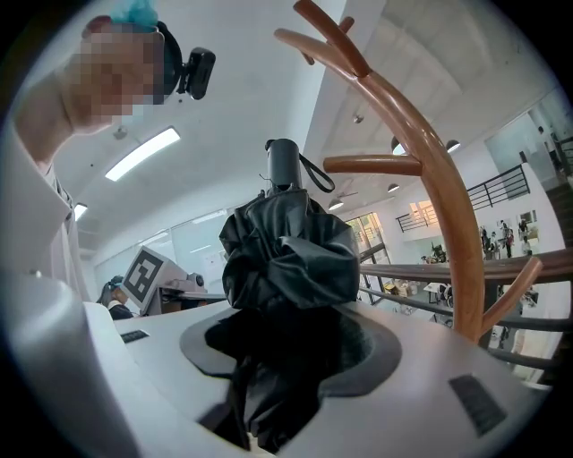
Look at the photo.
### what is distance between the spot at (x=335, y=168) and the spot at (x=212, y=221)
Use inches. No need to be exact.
111 inches

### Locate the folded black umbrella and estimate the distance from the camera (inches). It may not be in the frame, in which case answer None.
(x=287, y=251), 3 inches

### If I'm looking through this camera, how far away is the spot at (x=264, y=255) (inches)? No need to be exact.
Roughly 3 inches.

